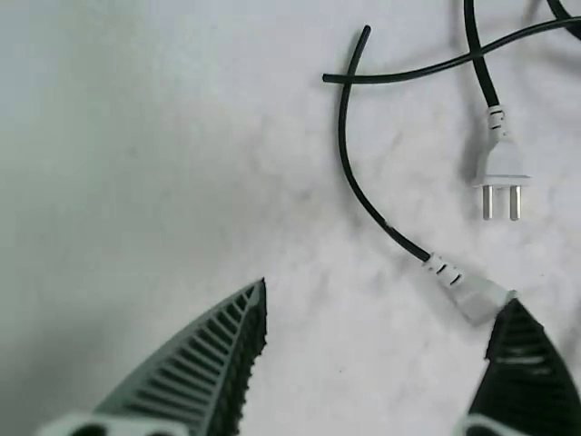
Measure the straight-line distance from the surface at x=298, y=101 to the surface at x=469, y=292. 11.1 cm
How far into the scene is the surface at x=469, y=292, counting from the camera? 17.5 cm
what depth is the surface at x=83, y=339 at 17.1 cm
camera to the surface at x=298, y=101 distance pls 18.4 cm
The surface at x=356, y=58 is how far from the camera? 18.3 cm
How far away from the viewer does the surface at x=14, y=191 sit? 17.6 cm
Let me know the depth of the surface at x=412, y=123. 18.4 cm
